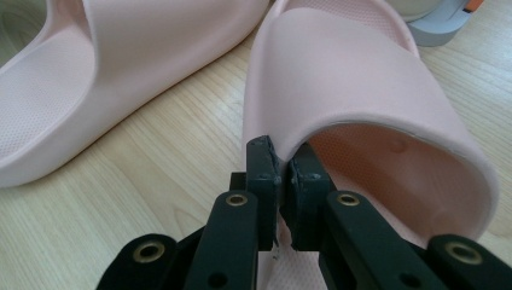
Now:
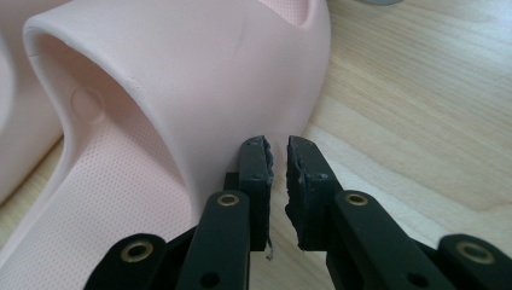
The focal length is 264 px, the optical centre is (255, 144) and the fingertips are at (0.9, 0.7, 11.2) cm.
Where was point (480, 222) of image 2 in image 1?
[494, 243]
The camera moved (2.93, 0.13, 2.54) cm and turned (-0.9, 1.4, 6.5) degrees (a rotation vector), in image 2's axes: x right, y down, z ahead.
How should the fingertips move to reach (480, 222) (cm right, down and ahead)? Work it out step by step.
Same point in image 1: (494, 243)
Lens distortion: small
With the camera's turn undone = (494, 243) rotated by (0.9, -1.4, -6.5) degrees = (490, 210)
Parallax in y = 210 - 222 = -12 px
Pixels from centre = 210 - 144 = 66 px
Depth = (focal length × move down - pixels from centre × move ahead) / parallax = (264 × 0.13 - 66 × 2.54) / (-12) = (34.32 - 167.64) / (-12) = -133.32 / (-12) = 11.1 cm
Right of the camera = (x - centre x) × depth / focal length = (480 - 255) × 11.1 / 264 = 9.5 cm
Down from the camera = (y - centre y) × depth / focal length = (222 - 144) × 11.1 / 264 = 3.3 cm
Offset = (right, down, depth) - fingertips = (9.5, 3.3, 11.1) - (0.9, 0.7, 11.2) = (8.6, 2.6, -0.1) cm
Between the fingers? no
